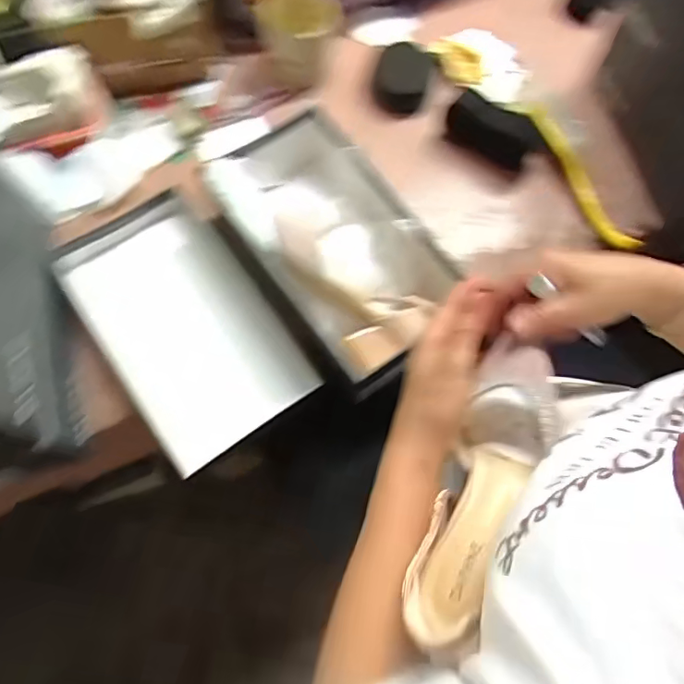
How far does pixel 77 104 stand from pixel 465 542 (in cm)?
61.8

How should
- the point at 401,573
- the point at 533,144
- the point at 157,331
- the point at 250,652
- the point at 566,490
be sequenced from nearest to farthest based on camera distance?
the point at 566,490 → the point at 401,573 → the point at 157,331 → the point at 533,144 → the point at 250,652

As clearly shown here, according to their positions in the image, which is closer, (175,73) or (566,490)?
(566,490)

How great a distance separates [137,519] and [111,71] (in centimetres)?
69.6

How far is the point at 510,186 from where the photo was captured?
676mm

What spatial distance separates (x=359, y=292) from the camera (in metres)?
0.595

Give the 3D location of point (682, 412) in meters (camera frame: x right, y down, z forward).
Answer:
(0.195, 0.041, 0.306)

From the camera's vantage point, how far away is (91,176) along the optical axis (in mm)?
638

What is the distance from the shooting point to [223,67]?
713 millimetres

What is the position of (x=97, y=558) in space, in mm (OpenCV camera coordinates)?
(-416, 369, 909)

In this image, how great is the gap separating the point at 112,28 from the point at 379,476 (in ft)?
1.935

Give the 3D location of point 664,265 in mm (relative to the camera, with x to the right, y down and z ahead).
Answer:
(252, -60, 418)

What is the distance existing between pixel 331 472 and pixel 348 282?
0.670 feet

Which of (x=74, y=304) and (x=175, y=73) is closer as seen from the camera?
(x=74, y=304)

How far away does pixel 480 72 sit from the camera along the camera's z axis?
73.6 cm

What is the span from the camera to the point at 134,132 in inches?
25.31

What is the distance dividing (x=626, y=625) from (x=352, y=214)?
501 mm

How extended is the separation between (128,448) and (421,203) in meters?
0.469

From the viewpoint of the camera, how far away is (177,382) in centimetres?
58.1

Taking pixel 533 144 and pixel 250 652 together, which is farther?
pixel 250 652

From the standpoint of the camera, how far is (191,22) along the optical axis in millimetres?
636

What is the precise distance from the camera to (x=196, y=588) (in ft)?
3.158

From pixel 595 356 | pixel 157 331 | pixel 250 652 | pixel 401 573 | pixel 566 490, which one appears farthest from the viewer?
pixel 250 652
